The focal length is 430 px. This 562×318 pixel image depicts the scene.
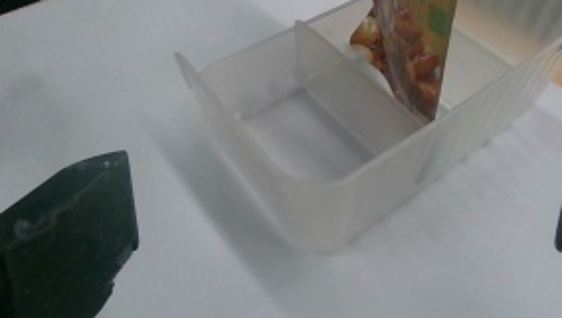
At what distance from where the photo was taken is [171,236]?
0.893 feet

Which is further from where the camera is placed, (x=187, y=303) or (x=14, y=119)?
(x=14, y=119)

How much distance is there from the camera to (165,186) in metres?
0.29

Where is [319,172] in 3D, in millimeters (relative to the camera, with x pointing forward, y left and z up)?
(292, -27, -9)

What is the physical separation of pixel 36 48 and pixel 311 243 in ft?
1.03

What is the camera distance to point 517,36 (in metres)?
0.31

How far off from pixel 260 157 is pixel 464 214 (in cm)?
14.1

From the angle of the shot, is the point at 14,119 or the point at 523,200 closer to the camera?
the point at 523,200

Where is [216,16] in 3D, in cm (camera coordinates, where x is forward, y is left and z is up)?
(40.5, 6.0, 13.5)

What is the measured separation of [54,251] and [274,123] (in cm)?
25.9

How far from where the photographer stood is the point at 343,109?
30.5 centimetres

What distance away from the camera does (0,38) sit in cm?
40.5

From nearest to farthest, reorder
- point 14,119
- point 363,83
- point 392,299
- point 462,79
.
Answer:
1. point 392,299
2. point 363,83
3. point 462,79
4. point 14,119

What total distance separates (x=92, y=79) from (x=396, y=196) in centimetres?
26.7

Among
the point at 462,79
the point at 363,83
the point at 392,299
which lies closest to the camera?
the point at 392,299

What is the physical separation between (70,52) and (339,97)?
24.9cm

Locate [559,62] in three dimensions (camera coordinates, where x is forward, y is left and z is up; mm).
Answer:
(251, -171, 60)

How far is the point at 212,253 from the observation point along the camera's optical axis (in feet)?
0.86

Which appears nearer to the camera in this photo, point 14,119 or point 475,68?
point 475,68

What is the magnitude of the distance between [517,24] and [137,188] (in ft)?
0.97

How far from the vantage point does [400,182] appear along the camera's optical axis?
0.751 ft

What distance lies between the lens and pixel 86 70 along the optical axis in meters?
0.37

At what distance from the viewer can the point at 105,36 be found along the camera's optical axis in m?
0.40
